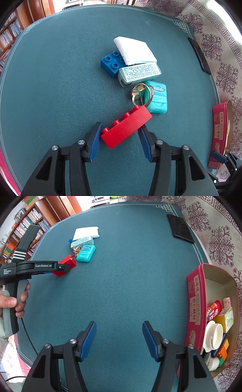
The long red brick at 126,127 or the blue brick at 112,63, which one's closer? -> long red brick
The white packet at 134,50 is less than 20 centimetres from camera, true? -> yes
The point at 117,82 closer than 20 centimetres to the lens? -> yes
